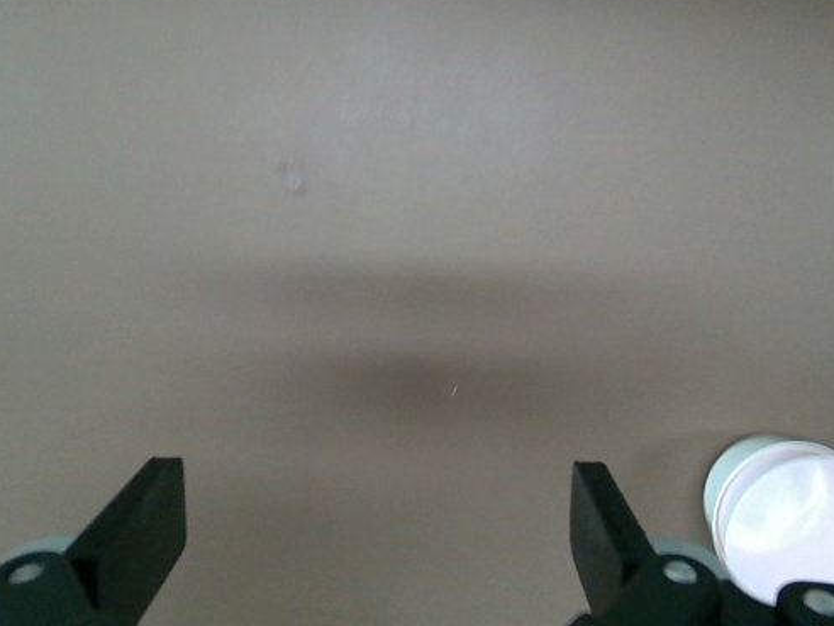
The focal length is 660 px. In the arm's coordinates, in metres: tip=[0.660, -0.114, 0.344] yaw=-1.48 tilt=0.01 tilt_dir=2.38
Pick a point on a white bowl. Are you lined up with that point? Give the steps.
White bowl: pixel (756, 463)
Where the gripper would land: (415, 260)
Gap right in the image ≈ 0.257 m
Gap up in the image ≈ -0.153 m
Image right, in the arm's axes = (cos(yaw), sin(yaw)) = (cos(-1.48), sin(-1.48)) = (0.091, -0.996)
Image up, in the arm's axes = (-sin(yaw), cos(yaw)) = (0.996, 0.091)
Move = gap right × image right + gap up × image up = 0.257 × (0.091, -0.996) + (-0.153) × (0.996, 0.091) = (-0.129, -0.270) m
Goal = tip + move = (0.660, -0.114) + (-0.129, -0.270) = (0.531, -0.384) m
Distance to move = √((-0.129)² + (-0.270)²) = 0.299 m
Lined up (within 0.02 m)? 0.299 ≥ 0.02, so no
